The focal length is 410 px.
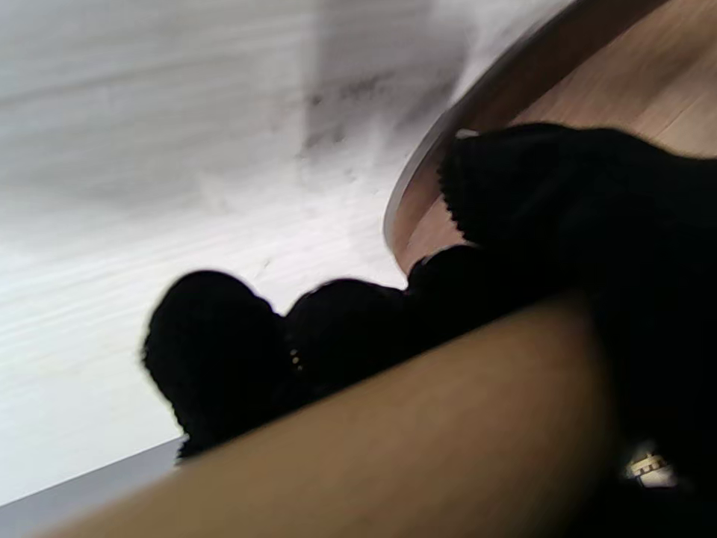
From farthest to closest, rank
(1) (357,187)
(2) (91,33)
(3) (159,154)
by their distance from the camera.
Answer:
(1) (357,187), (3) (159,154), (2) (91,33)

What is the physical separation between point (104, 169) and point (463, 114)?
9.5cm

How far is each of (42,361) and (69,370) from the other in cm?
1.6

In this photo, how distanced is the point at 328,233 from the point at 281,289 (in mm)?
40

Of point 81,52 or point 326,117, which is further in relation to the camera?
point 326,117

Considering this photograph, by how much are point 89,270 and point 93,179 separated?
0.037 meters

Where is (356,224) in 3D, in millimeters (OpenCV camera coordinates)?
(0, -17, 156)

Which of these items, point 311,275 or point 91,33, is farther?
point 311,275

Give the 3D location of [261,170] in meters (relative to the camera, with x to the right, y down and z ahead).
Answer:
(-0.026, -0.027, 0.113)

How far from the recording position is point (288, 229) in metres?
0.142

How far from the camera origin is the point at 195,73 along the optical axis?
0.083 meters

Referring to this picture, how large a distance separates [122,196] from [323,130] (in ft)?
0.173

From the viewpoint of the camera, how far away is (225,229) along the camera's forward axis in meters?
0.128

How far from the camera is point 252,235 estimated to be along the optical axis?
0.450 feet

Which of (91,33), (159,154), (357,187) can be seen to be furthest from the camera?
(357,187)

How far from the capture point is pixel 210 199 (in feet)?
0.378

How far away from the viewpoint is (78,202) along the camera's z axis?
0.099 metres

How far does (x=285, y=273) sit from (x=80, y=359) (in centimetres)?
8.7

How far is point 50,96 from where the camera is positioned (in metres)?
0.076

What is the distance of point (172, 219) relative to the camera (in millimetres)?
116

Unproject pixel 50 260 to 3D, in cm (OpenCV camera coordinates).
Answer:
(-8.2, -0.2, 11.2)

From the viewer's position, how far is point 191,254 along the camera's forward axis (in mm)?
133
